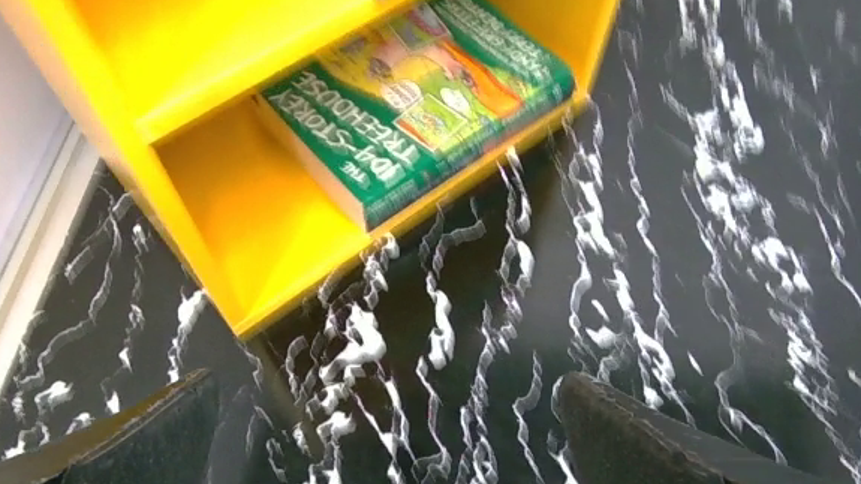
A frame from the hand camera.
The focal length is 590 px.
So how far away from us is the green book at x=394, y=108 in this picture? Roughly is fine. -> 41 centimeters
